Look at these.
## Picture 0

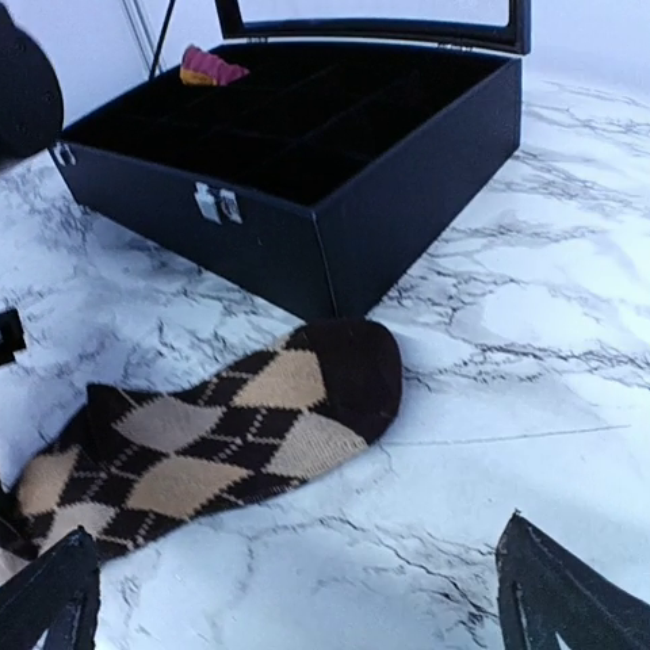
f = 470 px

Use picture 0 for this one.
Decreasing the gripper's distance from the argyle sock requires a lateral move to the left.
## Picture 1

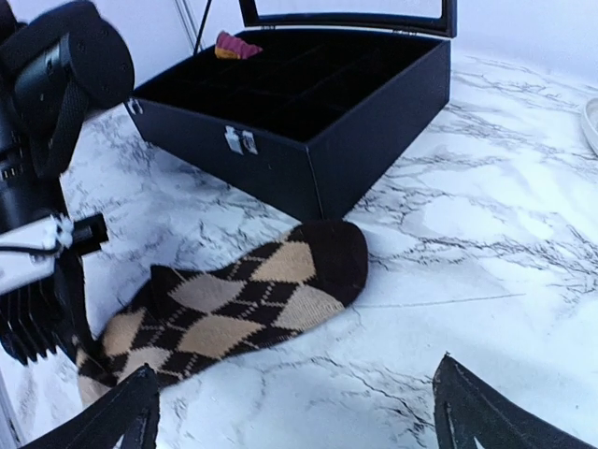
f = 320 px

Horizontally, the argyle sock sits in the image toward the left.
